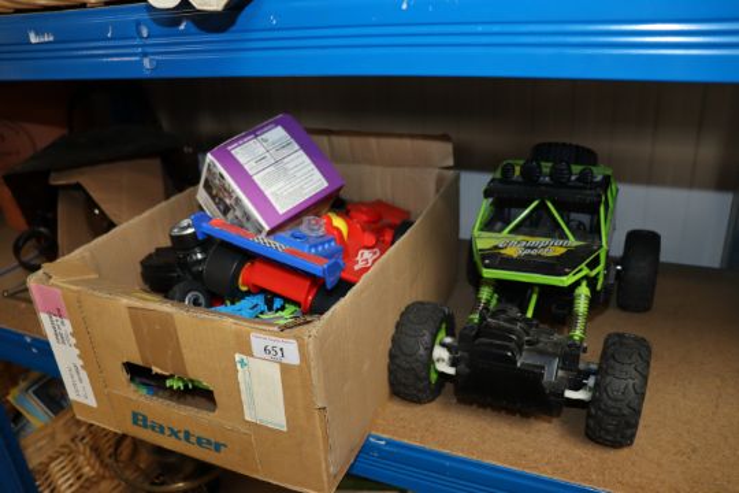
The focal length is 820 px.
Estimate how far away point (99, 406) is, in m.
0.915
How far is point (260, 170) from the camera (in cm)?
100.6
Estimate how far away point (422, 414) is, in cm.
91.0
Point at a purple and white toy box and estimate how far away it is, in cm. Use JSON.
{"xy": [267, 177], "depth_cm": 100.8}
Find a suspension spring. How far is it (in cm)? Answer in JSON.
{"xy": [579, 312], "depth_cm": 93.2}
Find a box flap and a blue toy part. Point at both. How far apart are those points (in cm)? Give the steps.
Box flap: at (385, 149), depth ≈ 117.1 cm
Blue toy part: at (268, 248), depth ≈ 94.0 cm
Gap across the image ≈ 19.5 cm
Depth gap = 117.1 − 94.0 = 23.1 cm
Total distance = √(gap across the image² + depth gap²) = √(19.5² + 23.1²) = 30.2 cm
